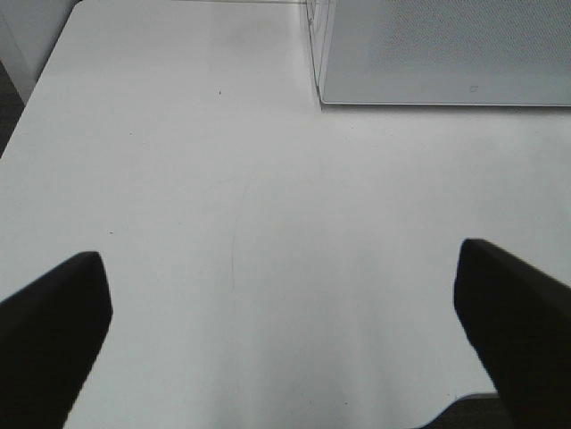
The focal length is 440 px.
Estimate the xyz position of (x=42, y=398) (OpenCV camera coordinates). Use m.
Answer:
(-0.048, 0.041, 0.089)

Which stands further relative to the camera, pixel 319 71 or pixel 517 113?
pixel 517 113

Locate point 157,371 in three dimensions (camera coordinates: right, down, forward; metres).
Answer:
(-0.098, 0.137, 0.345)

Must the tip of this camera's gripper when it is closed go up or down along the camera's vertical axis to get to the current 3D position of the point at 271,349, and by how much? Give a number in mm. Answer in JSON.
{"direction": "down", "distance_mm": 94}

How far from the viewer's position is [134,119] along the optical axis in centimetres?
51.5

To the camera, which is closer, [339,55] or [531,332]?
[531,332]

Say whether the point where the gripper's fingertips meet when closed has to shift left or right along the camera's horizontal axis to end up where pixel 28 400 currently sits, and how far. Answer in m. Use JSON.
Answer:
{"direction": "left", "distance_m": 0.048}

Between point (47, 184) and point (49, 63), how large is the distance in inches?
8.13

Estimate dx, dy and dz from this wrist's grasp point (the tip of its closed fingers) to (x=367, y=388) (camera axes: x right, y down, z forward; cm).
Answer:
(6.5, 11.9, 22.5)

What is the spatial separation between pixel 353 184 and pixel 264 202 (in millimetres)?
99

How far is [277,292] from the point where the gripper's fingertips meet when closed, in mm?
276

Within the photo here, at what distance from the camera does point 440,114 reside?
0.55 m

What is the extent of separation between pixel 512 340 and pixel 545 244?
0.40m

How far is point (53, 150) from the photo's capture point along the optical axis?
0.48 meters

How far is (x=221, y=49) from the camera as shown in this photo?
0.61 m

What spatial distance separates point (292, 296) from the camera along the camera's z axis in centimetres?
39.0

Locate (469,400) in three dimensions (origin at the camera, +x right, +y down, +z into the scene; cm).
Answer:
(14.5, 16.1, 34.8)

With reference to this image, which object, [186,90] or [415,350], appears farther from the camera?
[186,90]

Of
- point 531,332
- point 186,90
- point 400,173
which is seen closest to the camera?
point 531,332

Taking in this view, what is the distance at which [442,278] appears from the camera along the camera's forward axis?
409 mm

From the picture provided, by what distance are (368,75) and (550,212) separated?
23.9 cm

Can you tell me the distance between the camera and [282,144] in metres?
0.50

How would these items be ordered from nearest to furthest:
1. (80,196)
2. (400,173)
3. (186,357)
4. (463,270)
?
(463,270)
(186,357)
(80,196)
(400,173)

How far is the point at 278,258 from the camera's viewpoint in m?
0.41

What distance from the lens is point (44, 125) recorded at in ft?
1.64

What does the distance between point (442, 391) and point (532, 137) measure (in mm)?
336

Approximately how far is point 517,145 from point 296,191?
272 millimetres
